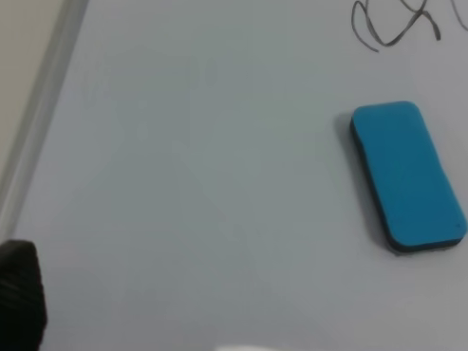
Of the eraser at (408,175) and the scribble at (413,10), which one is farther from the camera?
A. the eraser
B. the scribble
B. the scribble
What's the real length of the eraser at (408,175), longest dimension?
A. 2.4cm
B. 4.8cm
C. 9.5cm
C. 9.5cm
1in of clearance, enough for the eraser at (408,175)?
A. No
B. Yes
A. No
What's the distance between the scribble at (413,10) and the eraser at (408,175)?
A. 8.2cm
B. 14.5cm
B. 14.5cm
